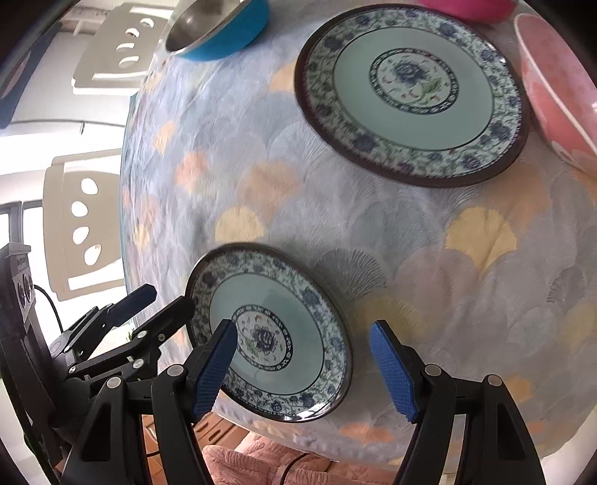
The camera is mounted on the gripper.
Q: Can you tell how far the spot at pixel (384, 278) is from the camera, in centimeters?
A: 14.3 cm
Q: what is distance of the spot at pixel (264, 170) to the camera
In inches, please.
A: 6.7 in
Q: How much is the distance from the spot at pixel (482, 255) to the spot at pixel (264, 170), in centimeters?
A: 16.6 cm
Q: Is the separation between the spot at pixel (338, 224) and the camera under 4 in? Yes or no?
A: no
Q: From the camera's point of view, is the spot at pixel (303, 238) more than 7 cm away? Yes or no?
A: yes
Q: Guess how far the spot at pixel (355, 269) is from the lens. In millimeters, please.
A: 151 mm
